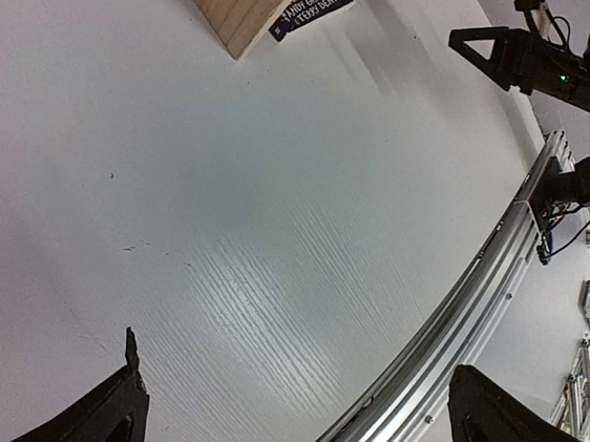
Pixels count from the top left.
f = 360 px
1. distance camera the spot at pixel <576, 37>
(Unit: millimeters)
Roughly 513 millimeters from the viewpoint.
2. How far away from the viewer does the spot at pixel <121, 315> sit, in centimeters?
About 26.5 centimeters.
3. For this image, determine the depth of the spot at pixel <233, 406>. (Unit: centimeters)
Close to 30.1 centimeters.
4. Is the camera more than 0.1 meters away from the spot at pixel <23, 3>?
Yes
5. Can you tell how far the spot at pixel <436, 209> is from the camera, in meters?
0.445 meters or so.
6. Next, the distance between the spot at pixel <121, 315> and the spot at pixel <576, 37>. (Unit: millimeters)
Looks like 896 millimeters.
